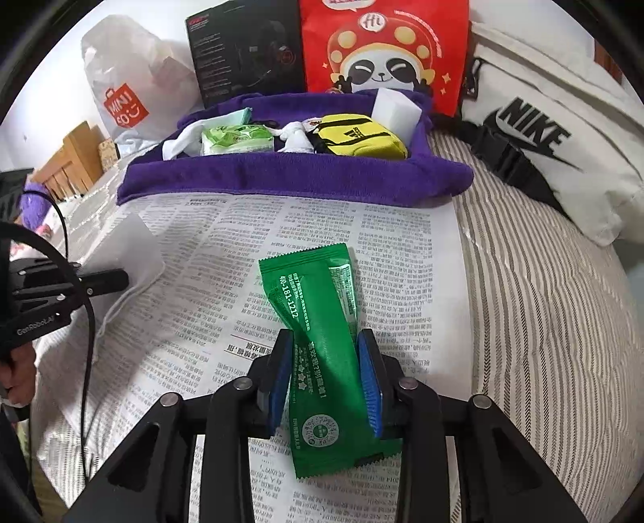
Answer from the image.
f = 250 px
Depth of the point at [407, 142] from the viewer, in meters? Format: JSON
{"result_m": 0.228}
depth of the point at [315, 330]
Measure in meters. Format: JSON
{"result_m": 0.121}
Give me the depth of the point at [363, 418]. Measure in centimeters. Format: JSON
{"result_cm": 9.5}
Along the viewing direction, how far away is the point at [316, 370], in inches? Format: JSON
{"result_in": 4.3}
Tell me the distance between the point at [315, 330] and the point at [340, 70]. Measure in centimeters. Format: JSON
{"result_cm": 35.0}
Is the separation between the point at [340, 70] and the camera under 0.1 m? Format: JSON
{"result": false}
